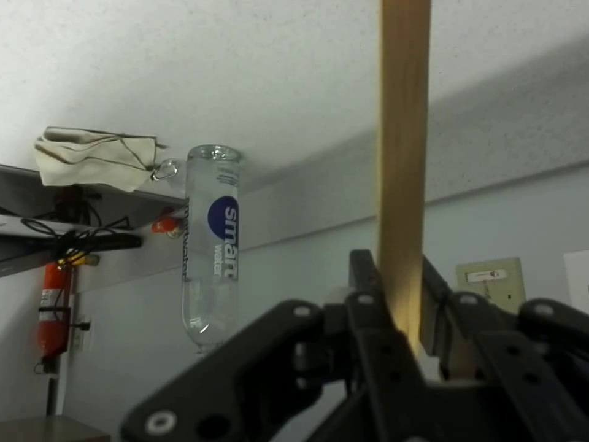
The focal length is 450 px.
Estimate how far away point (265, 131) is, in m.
0.58
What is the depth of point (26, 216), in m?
0.95
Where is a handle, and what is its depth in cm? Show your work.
Pixel: (403, 135)
Edges: (377, 177), (425, 177)
Size in pixels = 425 - 377 = 48 px
Real size ≈ 1.5 cm
Depth = focal length · real size / size in pixels = 450 · 1.5 / 48 = 14.1 cm
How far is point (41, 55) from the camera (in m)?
0.42
